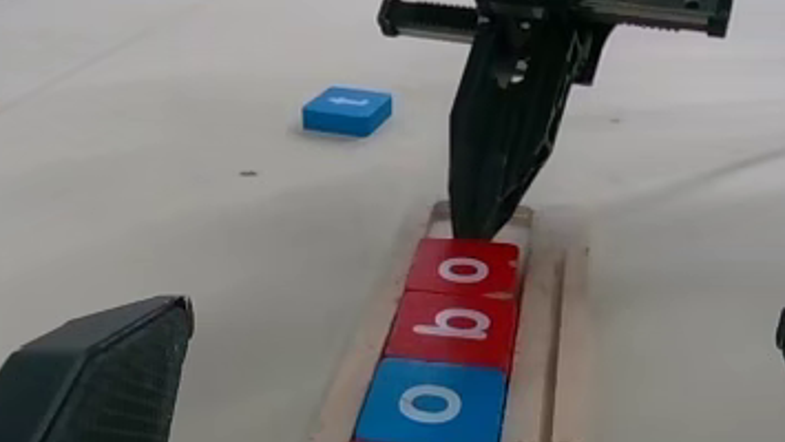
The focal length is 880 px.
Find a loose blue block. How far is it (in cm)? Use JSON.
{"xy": [348, 113], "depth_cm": 40.4}
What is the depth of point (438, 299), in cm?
26.1
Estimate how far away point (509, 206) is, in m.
0.297
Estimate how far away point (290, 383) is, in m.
0.251
